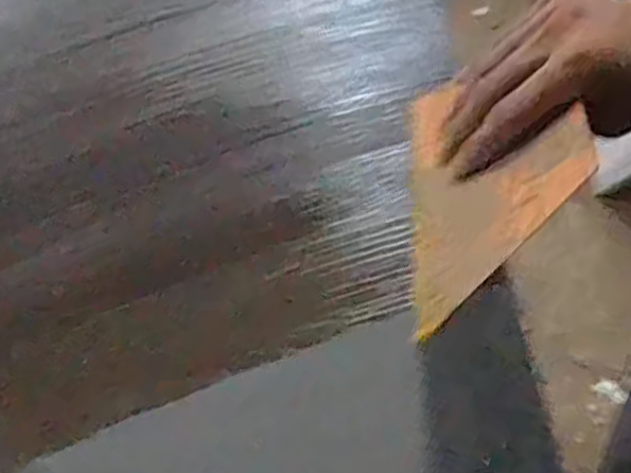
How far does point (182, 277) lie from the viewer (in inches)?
21.65

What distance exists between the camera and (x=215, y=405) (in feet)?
1.665

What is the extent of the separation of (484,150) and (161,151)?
0.892 feet

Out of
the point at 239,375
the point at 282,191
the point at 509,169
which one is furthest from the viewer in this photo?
the point at 282,191

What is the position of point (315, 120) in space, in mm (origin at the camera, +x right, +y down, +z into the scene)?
(0, -88, 579)

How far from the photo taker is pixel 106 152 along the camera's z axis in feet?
1.943

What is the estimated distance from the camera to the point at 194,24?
2.005ft

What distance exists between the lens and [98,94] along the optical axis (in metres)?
0.604

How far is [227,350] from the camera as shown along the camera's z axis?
52.2 cm

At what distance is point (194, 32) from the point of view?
0.611 metres

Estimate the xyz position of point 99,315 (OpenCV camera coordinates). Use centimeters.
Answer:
(-15.4, 5.6, 54.3)

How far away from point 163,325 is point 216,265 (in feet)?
0.185

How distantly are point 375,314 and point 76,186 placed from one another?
25.8 centimetres

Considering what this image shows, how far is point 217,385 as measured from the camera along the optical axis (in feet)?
1.674

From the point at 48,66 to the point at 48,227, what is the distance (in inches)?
5.70

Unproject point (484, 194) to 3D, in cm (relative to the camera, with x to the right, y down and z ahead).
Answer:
(8.9, -2.2, 40.1)

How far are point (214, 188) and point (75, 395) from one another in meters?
0.177

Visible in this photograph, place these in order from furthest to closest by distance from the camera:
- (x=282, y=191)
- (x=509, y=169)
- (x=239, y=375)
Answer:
(x=282, y=191)
(x=239, y=375)
(x=509, y=169)

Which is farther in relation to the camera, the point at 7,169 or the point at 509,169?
the point at 7,169

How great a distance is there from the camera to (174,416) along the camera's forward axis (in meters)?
0.510

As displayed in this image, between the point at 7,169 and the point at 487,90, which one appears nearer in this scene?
the point at 487,90

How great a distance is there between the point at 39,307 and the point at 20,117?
0.535ft
